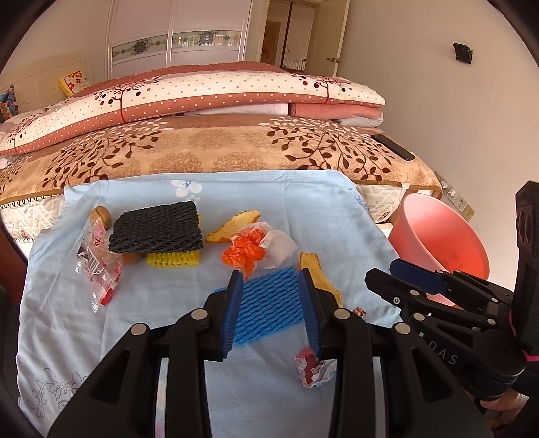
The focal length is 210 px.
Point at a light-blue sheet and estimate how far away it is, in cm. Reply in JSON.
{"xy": [257, 396], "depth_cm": 12.0}
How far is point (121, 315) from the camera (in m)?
0.145
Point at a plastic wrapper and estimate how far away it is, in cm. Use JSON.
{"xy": [262, 247], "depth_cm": 18.8}
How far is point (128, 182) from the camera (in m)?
0.261
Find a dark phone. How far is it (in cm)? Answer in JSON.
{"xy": [395, 148], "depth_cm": 53.5}
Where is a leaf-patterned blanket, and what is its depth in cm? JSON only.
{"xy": [216, 142], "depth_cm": 40.0}
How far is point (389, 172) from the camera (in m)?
0.456
